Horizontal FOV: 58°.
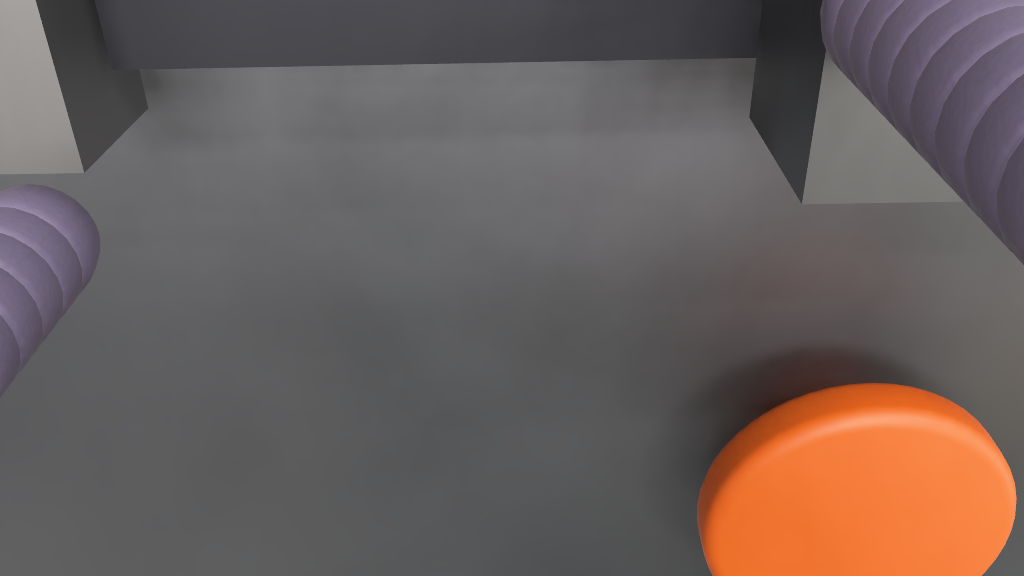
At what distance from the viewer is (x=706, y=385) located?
0.800 feet

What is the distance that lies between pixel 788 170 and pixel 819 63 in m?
0.020

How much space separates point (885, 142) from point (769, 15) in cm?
3.4

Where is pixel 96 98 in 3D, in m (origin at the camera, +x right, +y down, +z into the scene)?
(-0.074, -0.034, 0.164)

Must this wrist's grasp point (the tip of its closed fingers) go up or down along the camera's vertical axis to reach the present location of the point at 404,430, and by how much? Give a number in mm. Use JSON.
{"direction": "down", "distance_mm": 35}

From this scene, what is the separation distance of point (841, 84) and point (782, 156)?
21 millimetres

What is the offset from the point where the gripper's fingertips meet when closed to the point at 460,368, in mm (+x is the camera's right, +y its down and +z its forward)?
(-13, 17, 100)

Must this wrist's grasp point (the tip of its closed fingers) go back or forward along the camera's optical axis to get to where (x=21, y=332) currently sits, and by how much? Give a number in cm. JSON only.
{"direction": "back", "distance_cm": 3.4}

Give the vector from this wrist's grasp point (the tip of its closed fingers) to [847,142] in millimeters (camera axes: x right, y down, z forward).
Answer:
(49, -25, -10)

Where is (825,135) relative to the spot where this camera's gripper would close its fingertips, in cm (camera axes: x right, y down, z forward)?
(4.5, -2.5, -1.1)

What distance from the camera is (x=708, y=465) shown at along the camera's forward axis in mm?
258

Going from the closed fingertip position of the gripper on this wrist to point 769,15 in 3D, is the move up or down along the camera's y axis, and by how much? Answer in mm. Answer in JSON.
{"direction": "up", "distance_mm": 49}

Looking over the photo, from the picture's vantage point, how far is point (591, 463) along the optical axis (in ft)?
0.847

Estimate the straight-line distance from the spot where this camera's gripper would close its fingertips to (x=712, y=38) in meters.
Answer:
0.064

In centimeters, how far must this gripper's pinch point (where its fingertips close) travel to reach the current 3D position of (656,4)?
6.2

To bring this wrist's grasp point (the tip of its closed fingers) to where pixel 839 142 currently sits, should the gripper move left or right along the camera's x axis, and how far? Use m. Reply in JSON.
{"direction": "right", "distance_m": 0.048}

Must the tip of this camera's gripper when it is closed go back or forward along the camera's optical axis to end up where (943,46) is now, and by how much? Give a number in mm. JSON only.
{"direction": "back", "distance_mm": 60}

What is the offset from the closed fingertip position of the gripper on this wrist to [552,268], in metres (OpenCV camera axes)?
(0.011, -0.009, 0.085)

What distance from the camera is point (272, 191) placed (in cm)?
21.5

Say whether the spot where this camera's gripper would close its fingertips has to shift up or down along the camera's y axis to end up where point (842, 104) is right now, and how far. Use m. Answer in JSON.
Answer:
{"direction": "up", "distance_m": 0.029}
